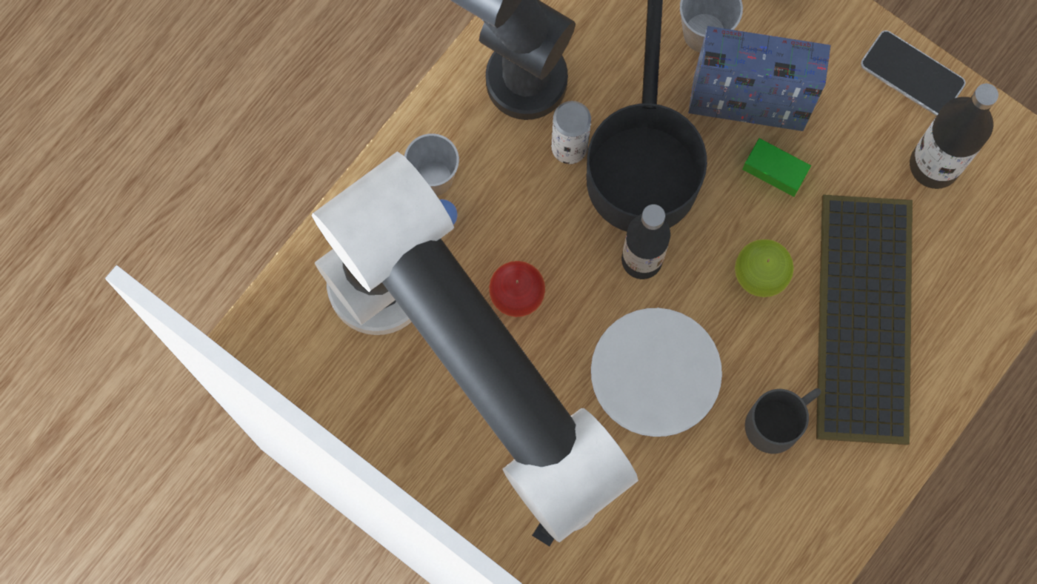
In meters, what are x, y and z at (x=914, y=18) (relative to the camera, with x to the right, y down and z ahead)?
(0.792, -0.548, 3.640)

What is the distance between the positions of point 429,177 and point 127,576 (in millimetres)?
1168

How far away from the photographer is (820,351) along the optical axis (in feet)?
8.490

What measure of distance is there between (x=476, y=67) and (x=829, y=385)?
27.42 inches

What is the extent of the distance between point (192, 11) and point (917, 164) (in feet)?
5.376

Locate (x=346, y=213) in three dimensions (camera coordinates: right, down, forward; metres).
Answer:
(-0.190, -0.087, 2.004)

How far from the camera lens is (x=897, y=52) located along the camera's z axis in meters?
2.699

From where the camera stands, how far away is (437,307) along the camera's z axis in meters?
2.042

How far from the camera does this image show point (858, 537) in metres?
2.539

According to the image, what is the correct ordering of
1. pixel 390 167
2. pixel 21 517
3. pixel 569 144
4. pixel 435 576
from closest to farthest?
pixel 390 167
pixel 569 144
pixel 435 576
pixel 21 517

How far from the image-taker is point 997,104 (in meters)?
2.689

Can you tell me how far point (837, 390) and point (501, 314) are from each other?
49.0cm

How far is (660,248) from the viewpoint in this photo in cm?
248.6

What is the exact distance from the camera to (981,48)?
11.894ft

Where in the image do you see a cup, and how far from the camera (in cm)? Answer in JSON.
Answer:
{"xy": [434, 161], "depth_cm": 266.2}

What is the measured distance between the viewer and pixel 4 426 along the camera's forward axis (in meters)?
3.447

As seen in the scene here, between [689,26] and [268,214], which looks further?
[268,214]

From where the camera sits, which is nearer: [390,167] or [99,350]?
[390,167]
